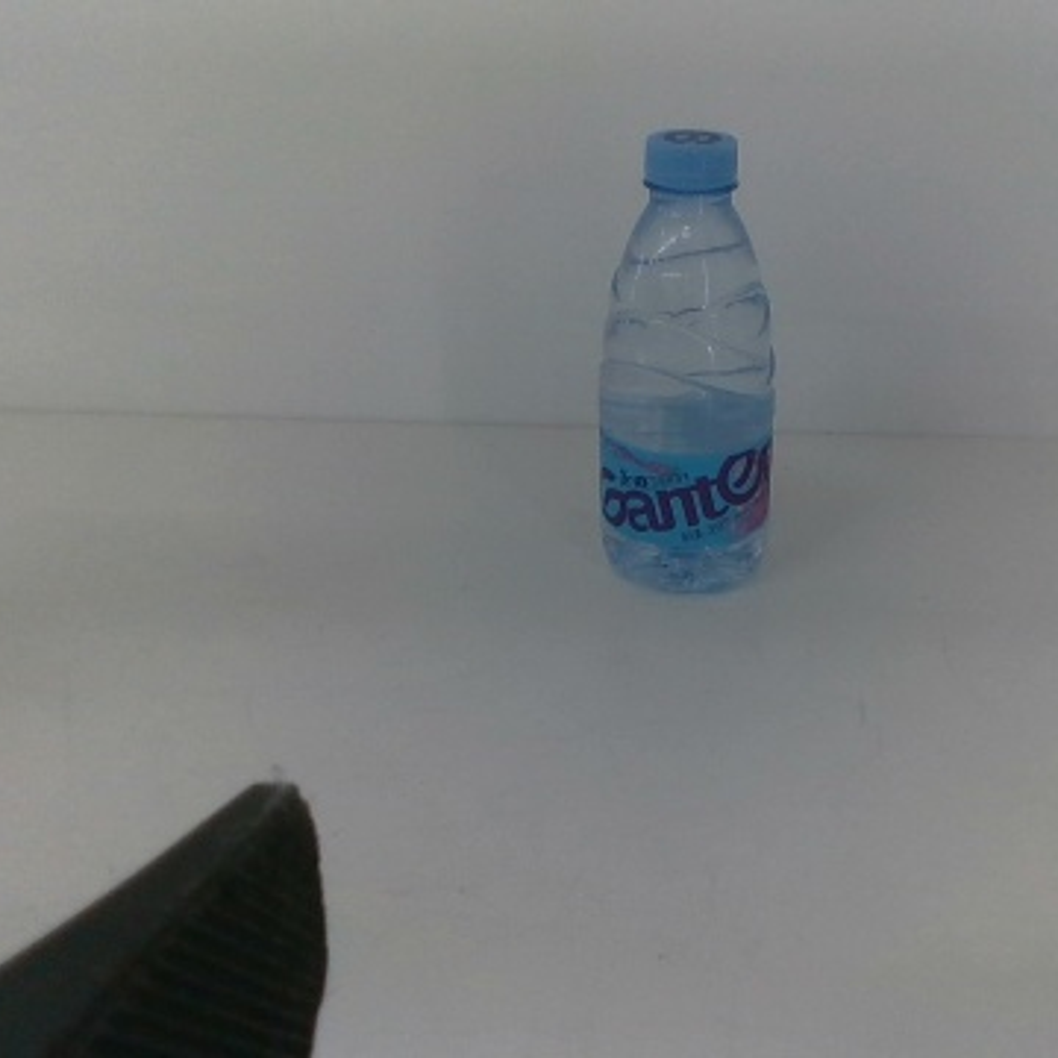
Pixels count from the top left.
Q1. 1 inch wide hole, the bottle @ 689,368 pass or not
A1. No.

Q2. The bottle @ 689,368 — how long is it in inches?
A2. Around 6.6 inches.

